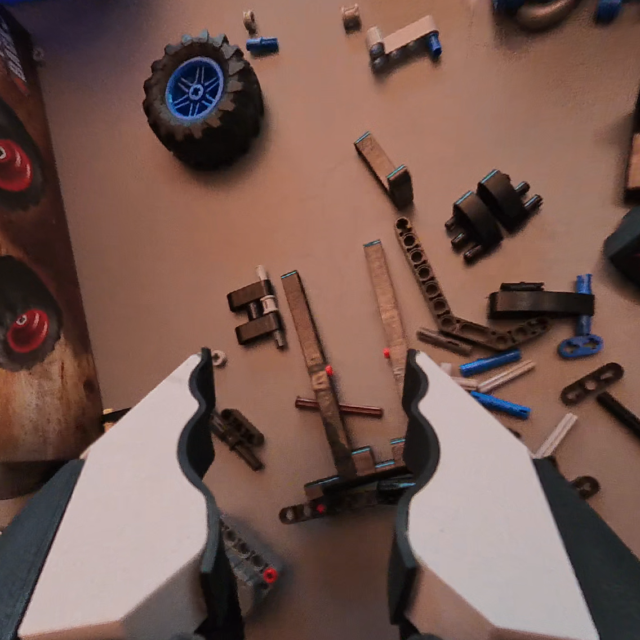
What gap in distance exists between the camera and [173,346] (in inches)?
9.16

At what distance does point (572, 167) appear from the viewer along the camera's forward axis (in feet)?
0.67

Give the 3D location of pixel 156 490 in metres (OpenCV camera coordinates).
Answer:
(-0.030, 0.031, 0.078)

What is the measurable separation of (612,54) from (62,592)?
262 mm

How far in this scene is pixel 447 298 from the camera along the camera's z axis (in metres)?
0.20

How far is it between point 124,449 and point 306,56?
8.84 inches

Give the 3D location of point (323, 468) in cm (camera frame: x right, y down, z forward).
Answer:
(0.1, 6.9, 19.8)

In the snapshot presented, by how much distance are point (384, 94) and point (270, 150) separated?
0.06 meters

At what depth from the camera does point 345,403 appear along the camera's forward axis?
0.20 metres

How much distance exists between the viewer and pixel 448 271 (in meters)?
0.21

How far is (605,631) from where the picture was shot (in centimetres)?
5.5

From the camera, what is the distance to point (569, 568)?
6.4cm

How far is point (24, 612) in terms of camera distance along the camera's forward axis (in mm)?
56

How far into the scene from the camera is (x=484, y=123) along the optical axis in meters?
0.22

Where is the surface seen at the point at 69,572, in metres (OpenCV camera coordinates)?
(-0.038, 0.038, 0.062)
